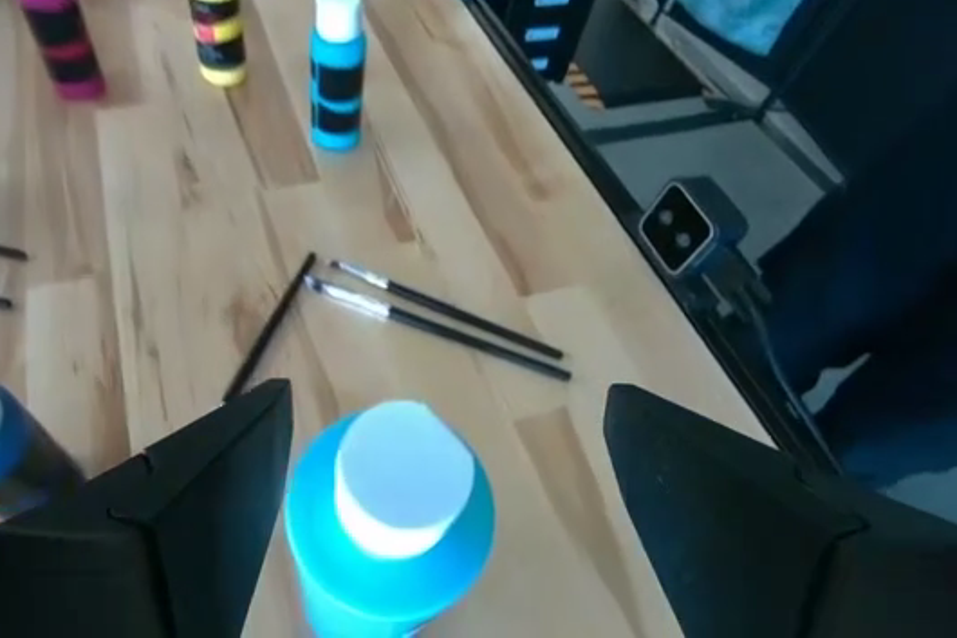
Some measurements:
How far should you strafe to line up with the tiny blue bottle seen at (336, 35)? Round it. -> Roughly 5 cm to the left for the tiny blue bottle seen at (336, 35).
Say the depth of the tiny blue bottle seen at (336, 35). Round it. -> Roughly 34 cm.
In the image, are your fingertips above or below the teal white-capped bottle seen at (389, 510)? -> In the image, the fingertips are above the teal white-capped bottle seen at (389, 510).
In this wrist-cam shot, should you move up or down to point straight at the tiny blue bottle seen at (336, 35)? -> Go up to aim at the tiny blue bottle seen at (336, 35).
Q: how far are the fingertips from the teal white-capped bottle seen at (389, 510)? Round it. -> Something like 2 cm.
